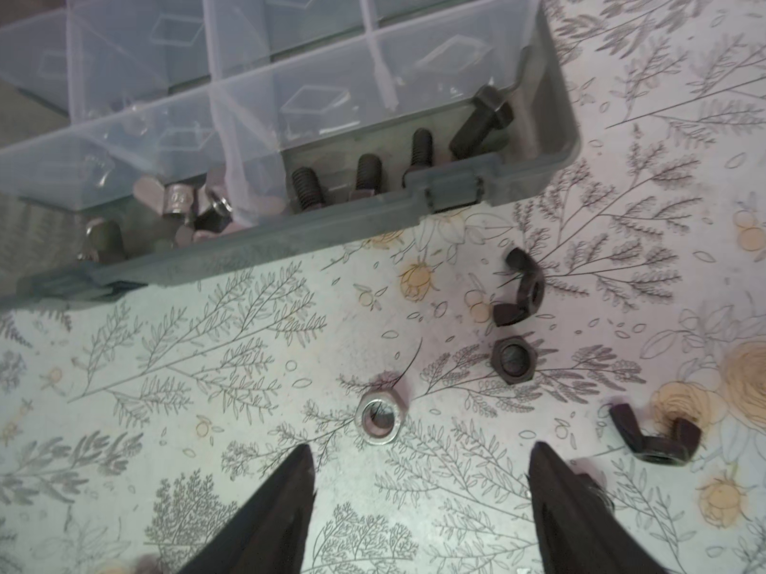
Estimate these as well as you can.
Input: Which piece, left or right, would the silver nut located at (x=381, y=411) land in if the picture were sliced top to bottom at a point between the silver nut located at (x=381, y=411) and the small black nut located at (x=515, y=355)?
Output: left
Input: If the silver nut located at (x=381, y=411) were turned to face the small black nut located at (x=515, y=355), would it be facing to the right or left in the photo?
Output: right
